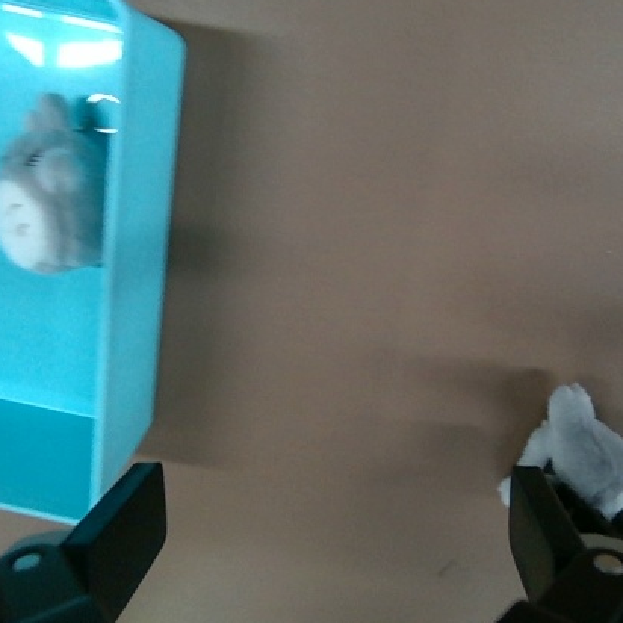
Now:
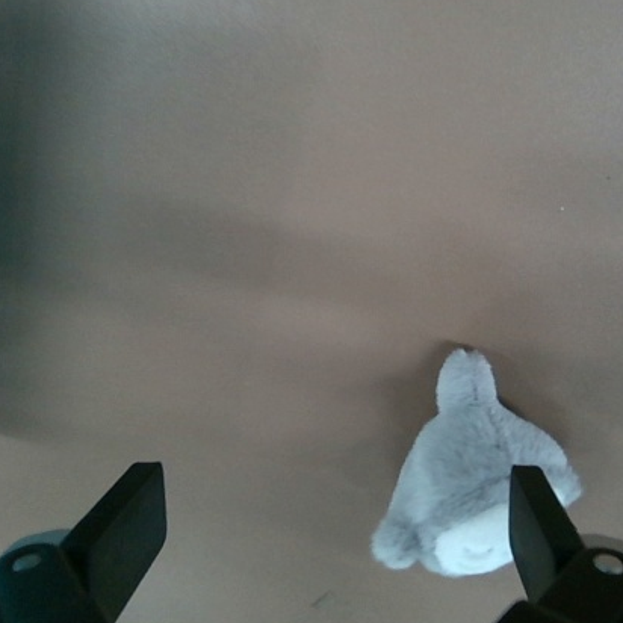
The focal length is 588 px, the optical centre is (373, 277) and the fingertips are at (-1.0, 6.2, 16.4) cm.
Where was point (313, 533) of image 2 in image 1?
[439, 514]
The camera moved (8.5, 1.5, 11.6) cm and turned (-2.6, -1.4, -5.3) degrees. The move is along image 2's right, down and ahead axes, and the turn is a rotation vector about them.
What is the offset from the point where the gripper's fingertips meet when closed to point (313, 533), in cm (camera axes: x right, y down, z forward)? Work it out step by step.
Same point in image 1: (439, 514)
Lens distortion: small
Without the rotation = (439, 514) rotated by (2.6, 1.4, 5.3) degrees = (432, 490)
Disparity in x = 432 - 313 = 119 px
Pixels from centre = 432 - 373 = 59 px
Depth = (focal length · move right - pixels from centre · move ahead) / disparity = (588 · 8.5 - 59 · 11.6) / 119 = (4998 - 684.4) / 119 = 4313.6 / 119 = 36.2 cm
Right of the camera = (x - centre x) · depth / focal length = (313 - 373) · 36.2 / 588 = -3.7 cm
Down from the camera = (y - centre y) · depth / focal length = (533 - 277) · 36.2 / 588 = 15.8 cm
From the fingertips = (right, down, depth) - fingertips = (-3.7, 15.8, 36.2) - (-1.0, 6.2, 16.4) = (-2.7, 9.6, 19.8) cm
Would closing now pinch that exact spot? no
